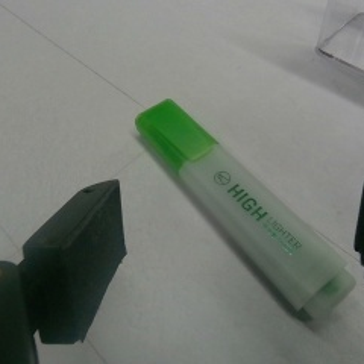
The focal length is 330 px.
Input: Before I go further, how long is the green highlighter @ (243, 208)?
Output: Roughly 12.0 cm.
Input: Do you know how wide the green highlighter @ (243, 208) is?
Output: About 2.4 cm, judging by the image.
